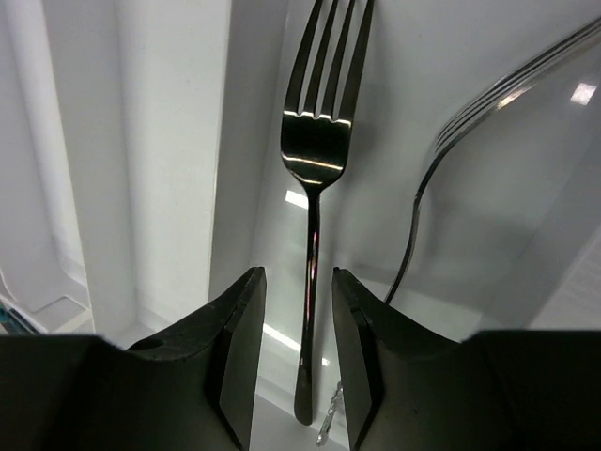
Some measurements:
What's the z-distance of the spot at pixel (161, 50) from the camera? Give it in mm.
roughly 151 mm
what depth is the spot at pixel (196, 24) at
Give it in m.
roughly 0.138 m
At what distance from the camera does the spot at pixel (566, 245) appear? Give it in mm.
roughly 96 mm
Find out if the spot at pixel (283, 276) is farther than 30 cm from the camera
no
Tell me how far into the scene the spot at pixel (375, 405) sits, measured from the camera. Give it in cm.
roughly 6.7 cm
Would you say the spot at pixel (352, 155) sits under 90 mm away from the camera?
no
